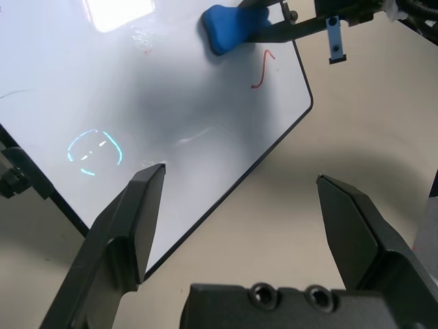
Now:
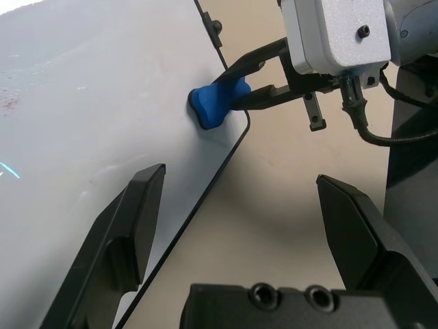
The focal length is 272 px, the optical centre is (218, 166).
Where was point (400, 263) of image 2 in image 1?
on the gripper
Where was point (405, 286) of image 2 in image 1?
on the gripper
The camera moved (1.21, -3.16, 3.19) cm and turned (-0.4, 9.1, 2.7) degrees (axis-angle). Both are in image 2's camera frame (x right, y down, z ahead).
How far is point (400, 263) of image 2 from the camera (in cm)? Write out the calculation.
Match in image 1: it moves with the camera, so can't triangulate
Estimated depth ≈ 7.7 cm
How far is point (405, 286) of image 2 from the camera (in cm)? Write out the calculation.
Match in image 1: it moves with the camera, so can't triangulate
Estimated depth ≈ 7.5 cm
